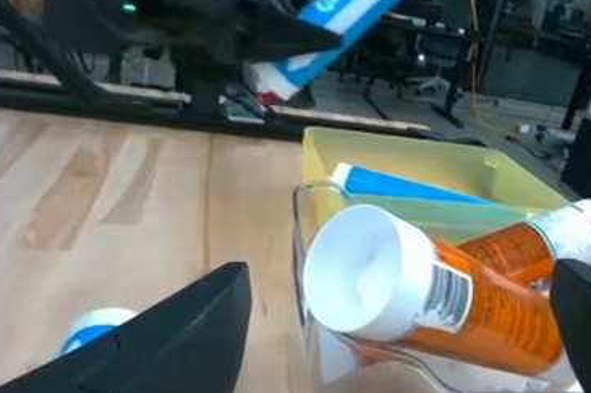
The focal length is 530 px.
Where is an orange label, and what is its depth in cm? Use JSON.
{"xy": [507, 337], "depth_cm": 22.6}
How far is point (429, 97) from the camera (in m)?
5.03
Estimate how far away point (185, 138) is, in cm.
68.1
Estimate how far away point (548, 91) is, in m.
5.07
